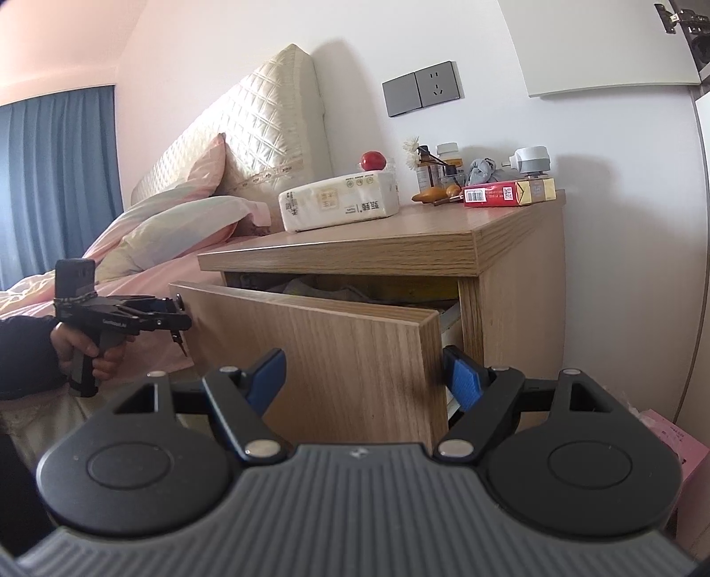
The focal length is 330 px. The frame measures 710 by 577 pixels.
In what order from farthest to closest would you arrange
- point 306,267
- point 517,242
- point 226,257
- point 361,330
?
point 226,257
point 306,267
point 517,242
point 361,330

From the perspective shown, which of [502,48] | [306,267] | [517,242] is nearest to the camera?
[517,242]

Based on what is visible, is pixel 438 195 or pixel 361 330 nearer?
pixel 361 330

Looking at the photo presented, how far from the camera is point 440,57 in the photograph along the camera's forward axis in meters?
0.56

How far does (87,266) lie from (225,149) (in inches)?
25.84

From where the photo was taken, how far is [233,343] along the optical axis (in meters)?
0.23

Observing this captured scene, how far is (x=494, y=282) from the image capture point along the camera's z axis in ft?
0.65

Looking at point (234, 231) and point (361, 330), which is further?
point (234, 231)

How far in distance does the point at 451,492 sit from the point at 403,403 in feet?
0.29

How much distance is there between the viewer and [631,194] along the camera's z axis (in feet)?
1.36

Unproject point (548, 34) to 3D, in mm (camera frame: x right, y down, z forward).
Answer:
(329, -420, 391)

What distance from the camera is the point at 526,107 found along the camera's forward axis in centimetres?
49.2

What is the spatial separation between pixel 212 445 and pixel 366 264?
17.2cm

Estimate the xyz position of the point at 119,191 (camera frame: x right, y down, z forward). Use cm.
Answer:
(-233.3, -80.8, 249.4)

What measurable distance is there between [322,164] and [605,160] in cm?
62.5

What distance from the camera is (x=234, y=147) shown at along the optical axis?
0.83 meters

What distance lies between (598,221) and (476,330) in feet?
1.54

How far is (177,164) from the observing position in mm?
1143

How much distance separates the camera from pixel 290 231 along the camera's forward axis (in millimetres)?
414

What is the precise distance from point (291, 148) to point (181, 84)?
1.06 meters

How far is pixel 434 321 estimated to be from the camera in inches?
4.74

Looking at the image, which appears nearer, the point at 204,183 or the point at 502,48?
the point at 502,48

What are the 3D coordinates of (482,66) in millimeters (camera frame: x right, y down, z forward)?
(234, -401, 513)
